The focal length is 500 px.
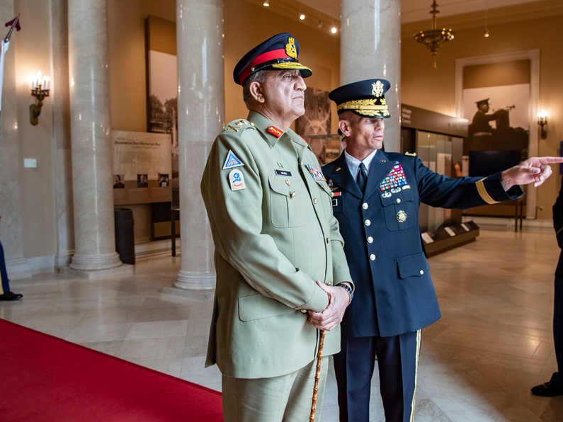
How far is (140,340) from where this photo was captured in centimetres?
450

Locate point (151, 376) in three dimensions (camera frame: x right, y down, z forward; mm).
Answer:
(-960, 1218, 3657)

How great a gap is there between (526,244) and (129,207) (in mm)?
8305

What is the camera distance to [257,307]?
1.59 metres

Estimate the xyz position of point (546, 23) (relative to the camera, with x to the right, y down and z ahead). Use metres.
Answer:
(7.48, -5.29, 14.14)

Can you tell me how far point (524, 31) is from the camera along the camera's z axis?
14.5 m

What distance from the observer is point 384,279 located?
2219 mm

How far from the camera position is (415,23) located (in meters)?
15.7

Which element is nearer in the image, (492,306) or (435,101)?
(492,306)

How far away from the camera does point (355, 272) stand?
2.26 meters

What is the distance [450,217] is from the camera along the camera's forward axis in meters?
10.6

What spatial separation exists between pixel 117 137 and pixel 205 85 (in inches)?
164

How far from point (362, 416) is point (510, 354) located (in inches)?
92.5

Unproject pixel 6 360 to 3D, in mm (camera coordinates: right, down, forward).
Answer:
(-2194, 1192, 3939)

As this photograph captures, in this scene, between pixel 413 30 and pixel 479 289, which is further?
pixel 413 30

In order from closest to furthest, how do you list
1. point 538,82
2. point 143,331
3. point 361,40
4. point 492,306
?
point 361,40 < point 143,331 < point 492,306 < point 538,82

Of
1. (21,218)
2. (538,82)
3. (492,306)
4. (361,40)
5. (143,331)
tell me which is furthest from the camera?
(538,82)

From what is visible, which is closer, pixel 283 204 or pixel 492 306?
pixel 283 204

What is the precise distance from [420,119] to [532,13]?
26.0ft

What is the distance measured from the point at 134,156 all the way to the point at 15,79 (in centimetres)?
293

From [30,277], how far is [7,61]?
3.11 meters

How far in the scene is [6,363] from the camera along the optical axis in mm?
3875

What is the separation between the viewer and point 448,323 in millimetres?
4984
